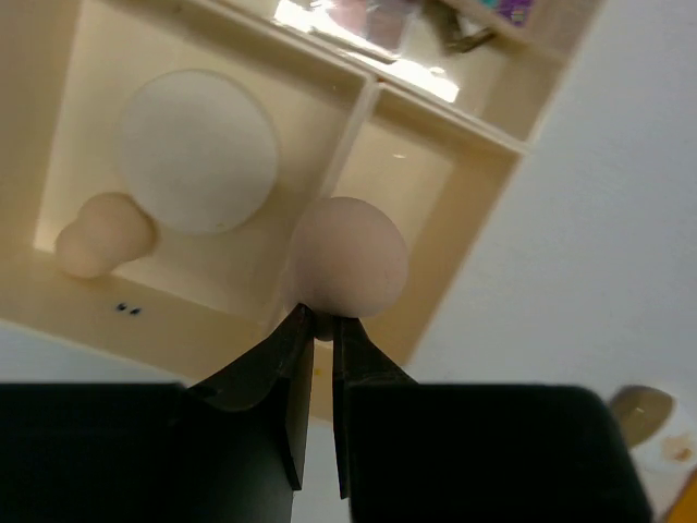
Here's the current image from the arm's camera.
### What is the depth value of the wooden tray @ (419, 185)?
25.9 cm

### What is the depth value of the surface at (611, 377)?
32.2 cm

### What is the depth value of the beige sponge @ (349, 256)?
13.8 cm

### What is the depth value of the surface at (468, 341)?
30.2 cm

### What is the depth value of the surface at (76, 377)?
29.2 cm

